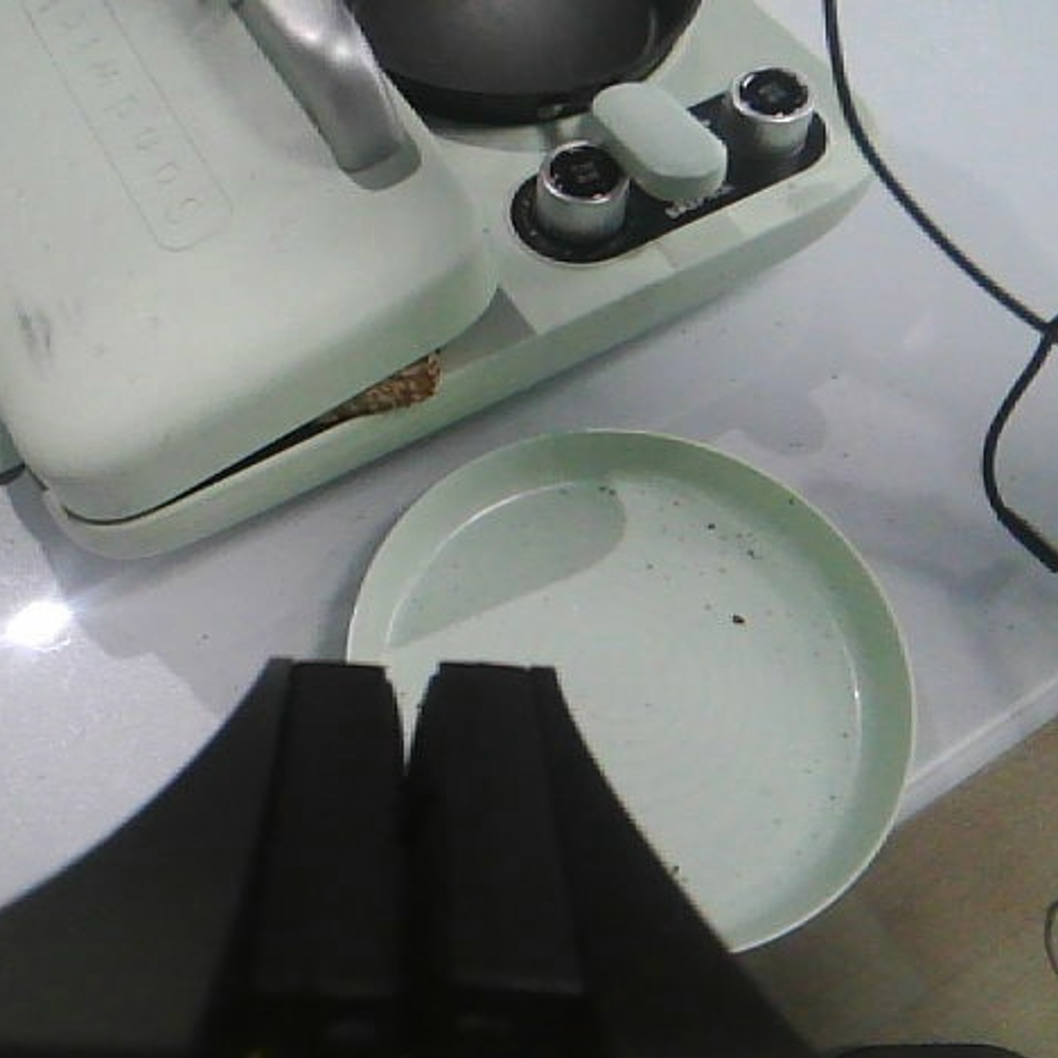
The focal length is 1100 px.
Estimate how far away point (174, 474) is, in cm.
34.3
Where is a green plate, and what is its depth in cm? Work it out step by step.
Position in the image: (718, 632)
Endpoints: (432, 488), (894, 812)
Apparent size = √((894 - 432)² + (812 - 488)²) = 564 px
True size ≈ 18.3 cm
Distance from the camera = focal length · true size / apparent size = 1100 · 18.3 / 564 = 35.7 cm
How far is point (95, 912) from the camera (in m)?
0.070
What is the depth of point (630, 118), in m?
0.392
